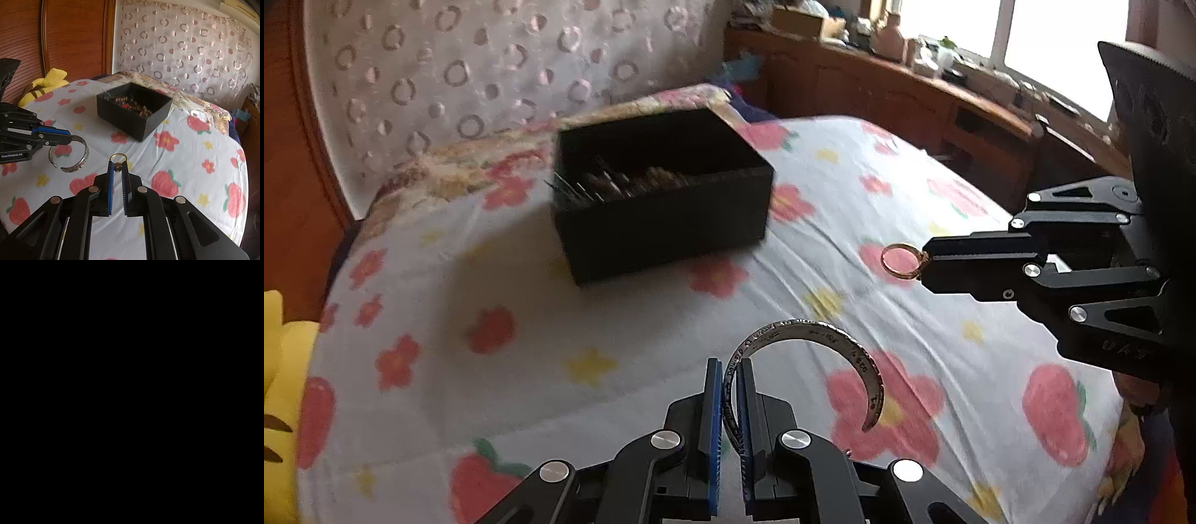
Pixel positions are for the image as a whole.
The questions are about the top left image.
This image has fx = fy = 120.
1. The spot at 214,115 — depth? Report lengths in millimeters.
957 millimeters.
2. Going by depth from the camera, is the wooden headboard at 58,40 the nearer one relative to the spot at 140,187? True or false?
False.
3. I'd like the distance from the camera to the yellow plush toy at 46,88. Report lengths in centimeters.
60 centimeters.
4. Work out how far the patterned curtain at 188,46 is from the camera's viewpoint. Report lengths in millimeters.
1405 millimeters.
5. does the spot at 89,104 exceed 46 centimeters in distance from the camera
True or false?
False.
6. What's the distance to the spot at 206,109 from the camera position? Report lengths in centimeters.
102 centimeters.
